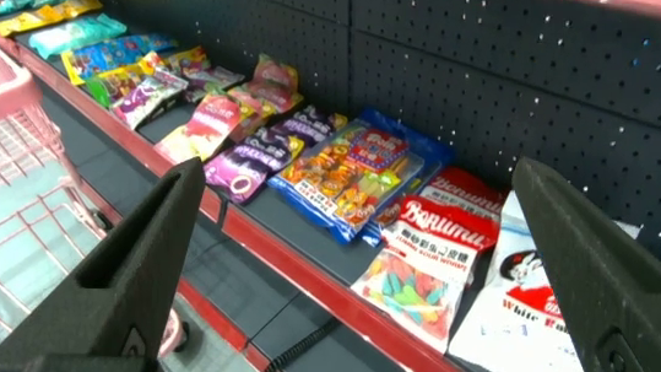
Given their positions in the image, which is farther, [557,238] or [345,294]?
[345,294]

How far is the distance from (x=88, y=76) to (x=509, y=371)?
0.91 m

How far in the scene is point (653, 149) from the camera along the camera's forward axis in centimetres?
46.4

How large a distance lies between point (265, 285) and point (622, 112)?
753mm

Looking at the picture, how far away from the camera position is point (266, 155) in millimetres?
654

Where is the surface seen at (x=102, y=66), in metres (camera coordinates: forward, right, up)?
(0.873, -0.498, 0.260)

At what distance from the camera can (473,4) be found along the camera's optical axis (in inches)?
19.90

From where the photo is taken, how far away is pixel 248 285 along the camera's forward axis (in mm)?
947

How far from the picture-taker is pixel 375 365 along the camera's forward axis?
81.1 cm

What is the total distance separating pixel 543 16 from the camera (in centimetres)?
46.2

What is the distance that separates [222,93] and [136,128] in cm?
16.9

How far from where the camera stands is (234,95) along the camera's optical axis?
29.67 inches

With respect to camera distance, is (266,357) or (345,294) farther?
(266,357)

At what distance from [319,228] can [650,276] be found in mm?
479

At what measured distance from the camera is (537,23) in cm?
47.1

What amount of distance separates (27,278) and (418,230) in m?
1.16

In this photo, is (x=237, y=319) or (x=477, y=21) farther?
(x=237, y=319)

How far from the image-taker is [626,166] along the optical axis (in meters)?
0.49

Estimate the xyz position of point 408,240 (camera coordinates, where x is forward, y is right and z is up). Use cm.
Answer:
(49.1, 9.5, -6.6)

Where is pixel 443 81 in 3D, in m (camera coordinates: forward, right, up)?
(0.592, 0.165, 0.152)

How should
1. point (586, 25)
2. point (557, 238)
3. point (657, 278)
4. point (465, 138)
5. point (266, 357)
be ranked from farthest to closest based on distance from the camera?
point (266, 357), point (465, 138), point (586, 25), point (557, 238), point (657, 278)

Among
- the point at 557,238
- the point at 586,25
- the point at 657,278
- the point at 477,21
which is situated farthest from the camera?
the point at 477,21

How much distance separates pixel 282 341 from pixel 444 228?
1.714 feet
